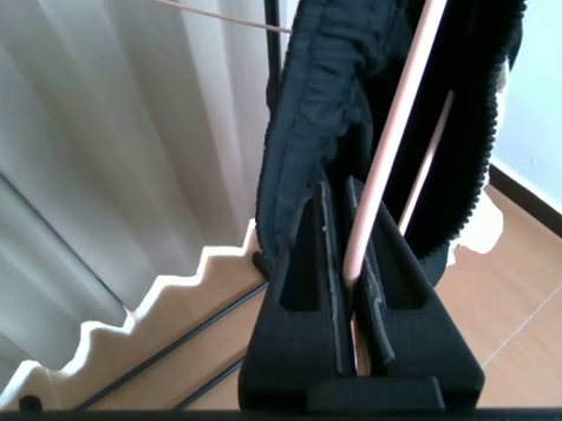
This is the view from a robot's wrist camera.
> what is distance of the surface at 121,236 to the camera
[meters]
About 1.019 meters.
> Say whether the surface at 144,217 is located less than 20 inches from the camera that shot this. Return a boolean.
False
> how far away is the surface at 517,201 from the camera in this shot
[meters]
About 1.529 meters.
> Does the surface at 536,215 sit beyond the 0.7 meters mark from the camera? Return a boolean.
True
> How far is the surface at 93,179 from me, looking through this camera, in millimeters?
About 871 millimeters.
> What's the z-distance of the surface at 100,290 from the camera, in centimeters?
About 110.2 centimeters.
